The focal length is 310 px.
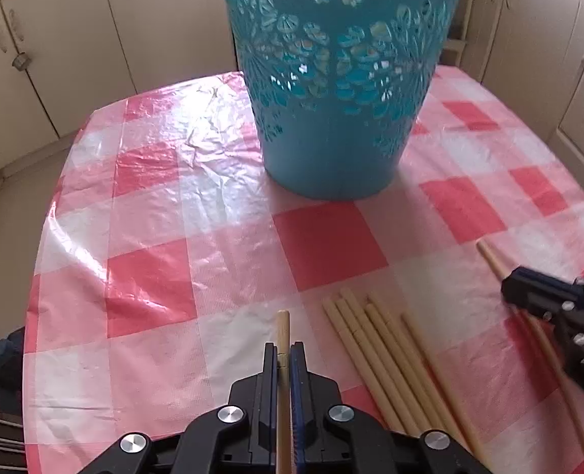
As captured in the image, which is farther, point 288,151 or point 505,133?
point 505,133

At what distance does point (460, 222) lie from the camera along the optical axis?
7.68 inches

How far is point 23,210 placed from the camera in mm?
822

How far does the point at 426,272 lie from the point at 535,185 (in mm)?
175

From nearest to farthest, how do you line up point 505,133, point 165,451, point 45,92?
point 165,451 → point 505,133 → point 45,92

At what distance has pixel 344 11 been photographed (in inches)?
3.92

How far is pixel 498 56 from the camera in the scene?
0.70m

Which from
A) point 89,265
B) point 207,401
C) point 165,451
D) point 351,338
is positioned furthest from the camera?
point 89,265

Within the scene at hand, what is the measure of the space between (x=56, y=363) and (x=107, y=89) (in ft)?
3.62

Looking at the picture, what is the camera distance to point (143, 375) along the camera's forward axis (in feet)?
0.44

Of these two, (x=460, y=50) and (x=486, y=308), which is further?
(x=460, y=50)

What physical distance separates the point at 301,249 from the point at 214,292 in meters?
0.06

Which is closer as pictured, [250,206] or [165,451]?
[165,451]

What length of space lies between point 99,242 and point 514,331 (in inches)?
10.69

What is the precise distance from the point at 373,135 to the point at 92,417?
21.1cm

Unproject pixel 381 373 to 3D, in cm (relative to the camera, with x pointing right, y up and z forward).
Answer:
(4.4, -6.4, 13.5)

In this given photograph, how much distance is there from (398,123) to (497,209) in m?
0.12

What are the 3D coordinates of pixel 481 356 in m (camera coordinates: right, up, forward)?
(0.105, -0.062, 0.138)

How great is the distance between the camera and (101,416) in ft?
0.38

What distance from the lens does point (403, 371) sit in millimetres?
136

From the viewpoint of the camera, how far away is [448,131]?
10.35 inches

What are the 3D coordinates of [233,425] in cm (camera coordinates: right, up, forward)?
(-1.4, -4.6, 6.6)

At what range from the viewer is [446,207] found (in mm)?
203
